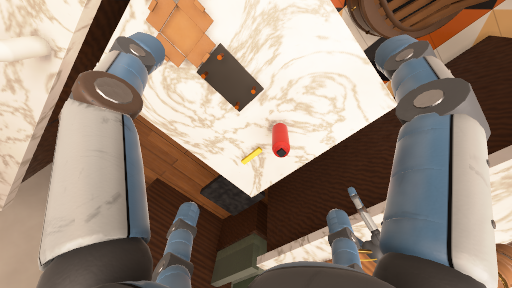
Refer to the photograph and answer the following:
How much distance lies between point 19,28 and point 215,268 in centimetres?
230.6

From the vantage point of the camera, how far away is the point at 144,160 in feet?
7.117

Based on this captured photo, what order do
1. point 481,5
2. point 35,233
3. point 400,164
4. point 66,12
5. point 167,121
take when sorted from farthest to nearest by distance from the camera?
point 35,233, point 481,5, point 167,121, point 66,12, point 400,164

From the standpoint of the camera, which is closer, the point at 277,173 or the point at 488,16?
the point at 277,173

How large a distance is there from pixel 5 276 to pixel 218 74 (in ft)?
8.023

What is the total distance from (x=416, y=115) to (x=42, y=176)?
3111mm

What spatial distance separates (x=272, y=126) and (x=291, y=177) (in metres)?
1.153

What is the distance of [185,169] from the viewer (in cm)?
220.3

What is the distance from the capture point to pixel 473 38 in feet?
4.419

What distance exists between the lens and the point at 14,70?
694 mm

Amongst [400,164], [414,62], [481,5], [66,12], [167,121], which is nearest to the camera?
[400,164]

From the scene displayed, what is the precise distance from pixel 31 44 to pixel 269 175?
0.956 metres

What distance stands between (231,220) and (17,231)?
77.12 inches

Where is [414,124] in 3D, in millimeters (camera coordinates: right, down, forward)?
(54, -7, 68)

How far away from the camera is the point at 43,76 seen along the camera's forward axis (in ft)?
2.295

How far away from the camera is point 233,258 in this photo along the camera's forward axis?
2041 millimetres

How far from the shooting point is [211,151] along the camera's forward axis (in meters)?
0.947

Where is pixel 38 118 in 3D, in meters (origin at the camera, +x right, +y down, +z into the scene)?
(-0.872, -0.102, 0.800)

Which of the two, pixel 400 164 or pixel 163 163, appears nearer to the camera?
pixel 400 164

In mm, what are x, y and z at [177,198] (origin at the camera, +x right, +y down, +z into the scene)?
(-918, 637, 2333)

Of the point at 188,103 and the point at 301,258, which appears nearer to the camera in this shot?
the point at 188,103

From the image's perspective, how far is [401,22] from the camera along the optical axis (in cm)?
106.8

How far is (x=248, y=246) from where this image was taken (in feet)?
6.539
